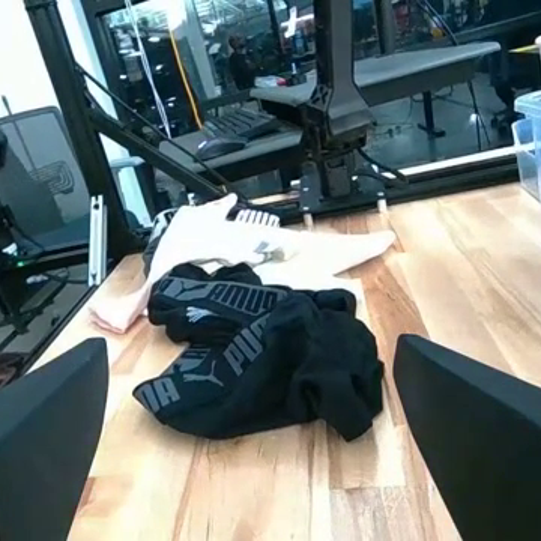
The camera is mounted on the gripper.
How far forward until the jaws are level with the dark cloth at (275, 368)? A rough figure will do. 0.20 m.
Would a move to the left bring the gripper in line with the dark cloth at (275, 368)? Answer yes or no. No.
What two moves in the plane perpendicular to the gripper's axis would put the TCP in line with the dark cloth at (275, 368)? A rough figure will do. Right 0.04 m; down 0.13 m.
